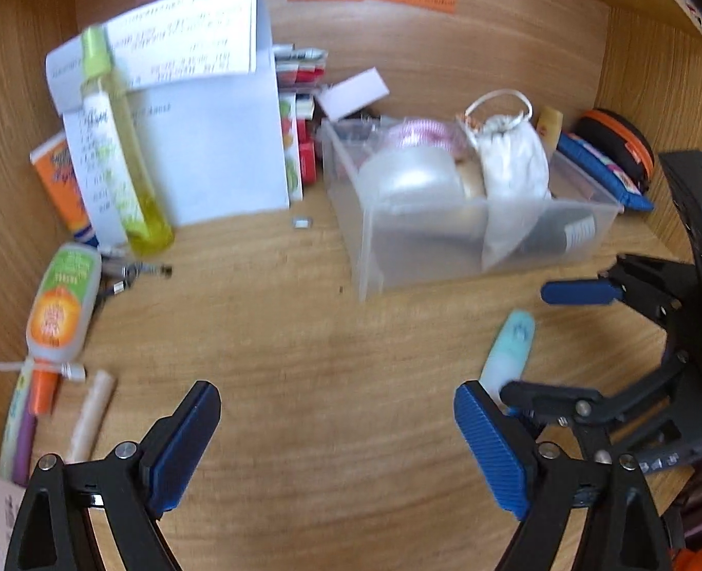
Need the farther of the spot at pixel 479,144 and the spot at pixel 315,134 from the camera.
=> The spot at pixel 315,134
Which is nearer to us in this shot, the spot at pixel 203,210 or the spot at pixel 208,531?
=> The spot at pixel 208,531
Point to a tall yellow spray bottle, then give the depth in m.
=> 117,146, 0.178 m
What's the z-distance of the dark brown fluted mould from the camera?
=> Can't see any dark brown fluted mould
